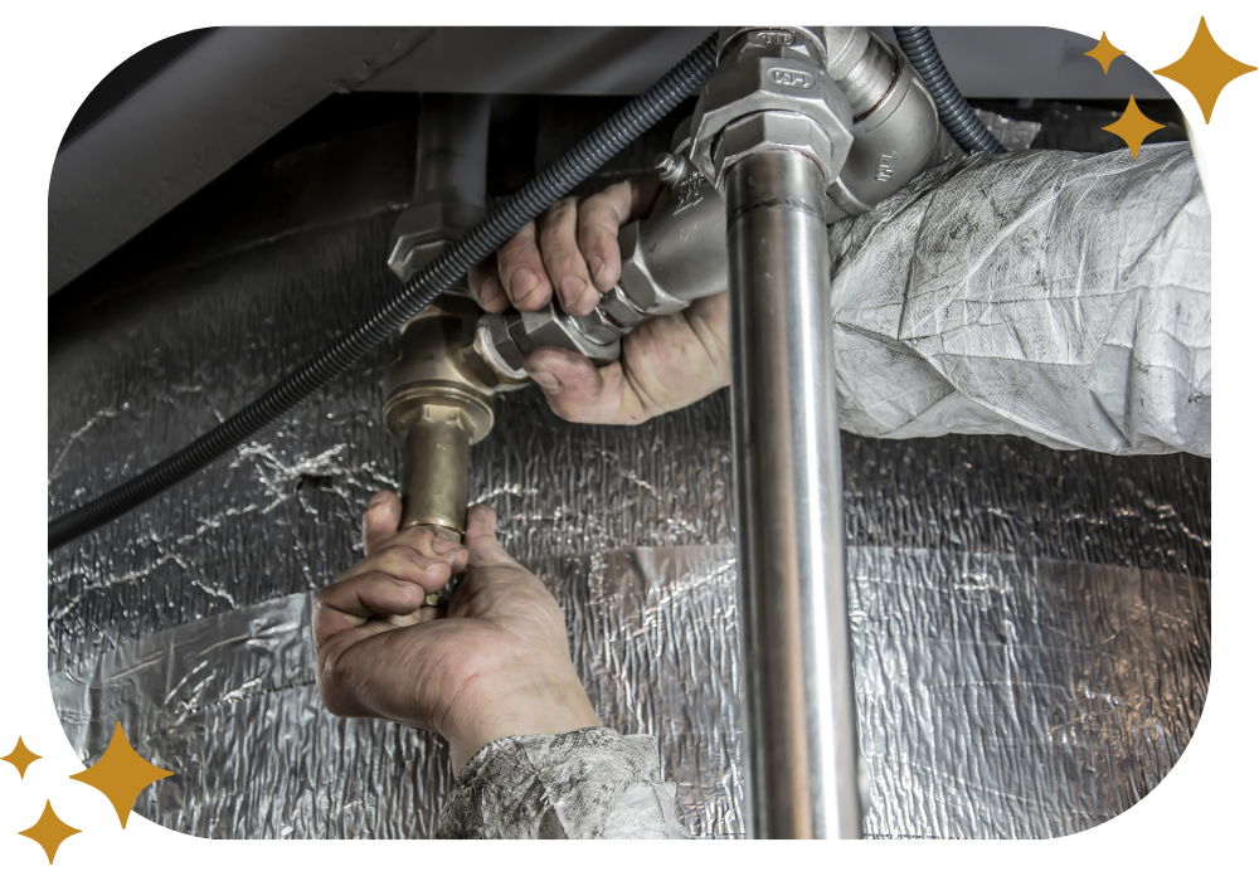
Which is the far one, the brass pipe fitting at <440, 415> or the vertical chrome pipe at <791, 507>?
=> The brass pipe fitting.
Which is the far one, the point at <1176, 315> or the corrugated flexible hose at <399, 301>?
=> The corrugated flexible hose at <399, 301>.
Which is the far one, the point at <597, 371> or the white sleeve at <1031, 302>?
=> The point at <597, 371>.
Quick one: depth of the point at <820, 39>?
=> Around 0.552 meters.
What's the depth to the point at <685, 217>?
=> Around 0.630 meters.
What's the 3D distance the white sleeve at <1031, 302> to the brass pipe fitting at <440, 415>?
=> Around 0.277 meters.
